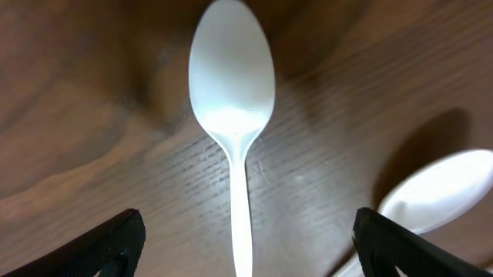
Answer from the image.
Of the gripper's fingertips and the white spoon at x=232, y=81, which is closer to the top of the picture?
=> The white spoon at x=232, y=81.
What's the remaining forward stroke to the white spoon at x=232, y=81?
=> 0.036 metres.
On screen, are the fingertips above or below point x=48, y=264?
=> Above.
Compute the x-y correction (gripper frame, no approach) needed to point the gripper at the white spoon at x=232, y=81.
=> Left by 0.005 metres; up by 0.048 metres.
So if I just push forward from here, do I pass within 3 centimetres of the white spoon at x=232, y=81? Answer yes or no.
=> No.
